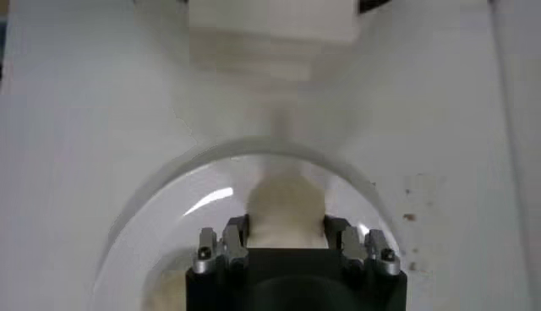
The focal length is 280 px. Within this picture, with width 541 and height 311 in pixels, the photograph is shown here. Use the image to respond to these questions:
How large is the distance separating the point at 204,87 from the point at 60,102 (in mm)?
158

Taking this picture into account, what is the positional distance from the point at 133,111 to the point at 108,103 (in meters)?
0.029

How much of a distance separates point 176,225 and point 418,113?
1.076ft

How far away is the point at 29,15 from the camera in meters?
0.311

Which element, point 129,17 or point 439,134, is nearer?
point 129,17

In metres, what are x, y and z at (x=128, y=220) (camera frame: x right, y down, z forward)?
(-0.158, 0.070, 0.298)

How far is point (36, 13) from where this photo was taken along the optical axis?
31.2 centimetres

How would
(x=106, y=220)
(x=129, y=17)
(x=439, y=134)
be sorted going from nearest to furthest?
(x=106, y=220)
(x=129, y=17)
(x=439, y=134)

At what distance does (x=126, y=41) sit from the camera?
1.052 feet

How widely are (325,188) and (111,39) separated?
0.303m

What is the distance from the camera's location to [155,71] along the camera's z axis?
12.64 inches

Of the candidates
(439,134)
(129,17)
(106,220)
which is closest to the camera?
(106,220)

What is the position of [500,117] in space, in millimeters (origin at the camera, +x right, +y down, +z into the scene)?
(313, -53, 378)

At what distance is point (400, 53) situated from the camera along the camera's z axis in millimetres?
369

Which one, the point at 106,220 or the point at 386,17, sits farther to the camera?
the point at 386,17

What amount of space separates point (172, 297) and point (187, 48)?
277 mm

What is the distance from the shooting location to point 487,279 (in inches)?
13.77

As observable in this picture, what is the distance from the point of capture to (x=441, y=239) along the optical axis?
346 mm

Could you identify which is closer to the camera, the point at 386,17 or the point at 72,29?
the point at 72,29

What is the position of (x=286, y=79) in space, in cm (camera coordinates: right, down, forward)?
(1.5, -9.6, 34.2)

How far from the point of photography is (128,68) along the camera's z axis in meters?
0.317

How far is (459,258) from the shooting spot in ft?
1.137

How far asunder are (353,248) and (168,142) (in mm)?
236
